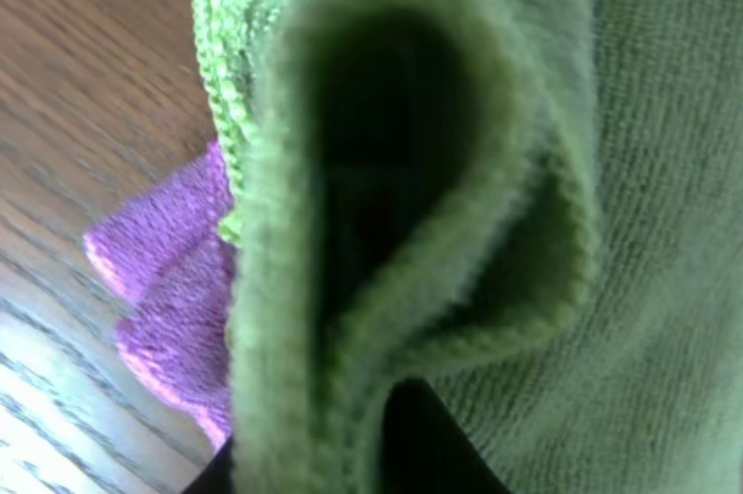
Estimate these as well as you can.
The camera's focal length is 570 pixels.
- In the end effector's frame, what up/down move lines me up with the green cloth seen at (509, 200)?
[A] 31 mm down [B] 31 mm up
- B
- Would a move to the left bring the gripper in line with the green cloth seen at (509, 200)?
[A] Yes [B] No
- B
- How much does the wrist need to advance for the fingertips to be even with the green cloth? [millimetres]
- 11 mm
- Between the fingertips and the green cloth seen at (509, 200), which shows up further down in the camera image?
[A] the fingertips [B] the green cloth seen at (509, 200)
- A
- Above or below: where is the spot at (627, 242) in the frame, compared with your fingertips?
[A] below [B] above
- B
